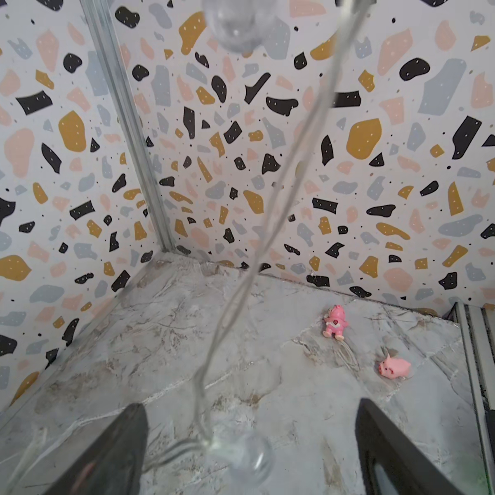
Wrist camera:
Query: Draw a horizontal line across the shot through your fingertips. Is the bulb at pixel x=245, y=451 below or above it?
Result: below
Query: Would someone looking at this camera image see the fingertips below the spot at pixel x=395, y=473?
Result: no
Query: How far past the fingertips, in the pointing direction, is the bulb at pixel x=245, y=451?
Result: roughly 0.183 metres
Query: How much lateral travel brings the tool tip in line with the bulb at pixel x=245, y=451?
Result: left 0.011 metres
